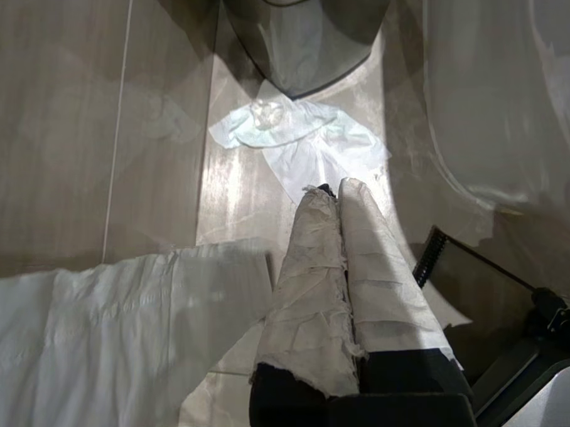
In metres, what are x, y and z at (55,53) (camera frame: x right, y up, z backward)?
(-0.157, 0.109, -0.285)

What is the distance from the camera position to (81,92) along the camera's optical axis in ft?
1.058

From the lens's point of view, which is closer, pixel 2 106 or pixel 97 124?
pixel 2 106

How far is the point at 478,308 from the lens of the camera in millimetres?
635

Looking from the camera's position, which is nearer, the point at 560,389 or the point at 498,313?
the point at 560,389

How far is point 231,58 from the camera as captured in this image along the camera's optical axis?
66.9 cm

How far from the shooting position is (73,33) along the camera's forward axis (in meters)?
0.303

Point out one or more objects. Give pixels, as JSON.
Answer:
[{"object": "white sheet", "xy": [51, 337]}]

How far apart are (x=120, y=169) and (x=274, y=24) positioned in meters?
0.211

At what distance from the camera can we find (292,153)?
656 millimetres

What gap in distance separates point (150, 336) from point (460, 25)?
0.522 metres

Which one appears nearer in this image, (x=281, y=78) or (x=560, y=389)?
(x=560, y=389)

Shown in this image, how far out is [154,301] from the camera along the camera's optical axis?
22.4 centimetres

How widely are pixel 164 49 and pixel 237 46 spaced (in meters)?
0.220

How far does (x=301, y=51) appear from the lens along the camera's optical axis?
49.4 centimetres

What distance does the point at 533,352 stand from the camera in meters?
0.422

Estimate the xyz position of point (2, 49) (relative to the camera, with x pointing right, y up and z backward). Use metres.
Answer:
(-0.160, 0.093, -0.238)

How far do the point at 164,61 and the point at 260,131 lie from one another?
210 mm
